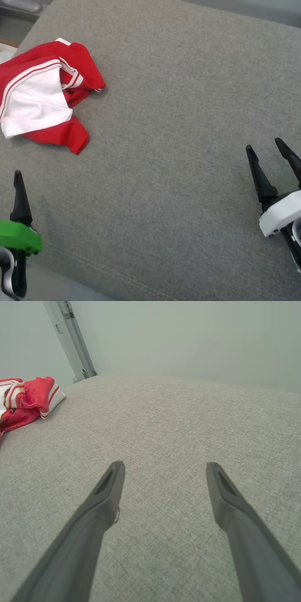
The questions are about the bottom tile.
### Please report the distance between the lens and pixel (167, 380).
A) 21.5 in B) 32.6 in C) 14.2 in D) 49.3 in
C

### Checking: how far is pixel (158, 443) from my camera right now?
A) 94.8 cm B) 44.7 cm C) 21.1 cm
C

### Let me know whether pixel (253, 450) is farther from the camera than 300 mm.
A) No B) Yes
A

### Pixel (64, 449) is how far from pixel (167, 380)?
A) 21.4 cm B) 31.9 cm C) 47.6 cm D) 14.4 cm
A

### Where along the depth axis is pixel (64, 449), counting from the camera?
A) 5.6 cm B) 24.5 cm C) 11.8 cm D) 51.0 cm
B

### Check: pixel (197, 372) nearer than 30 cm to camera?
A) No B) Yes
A

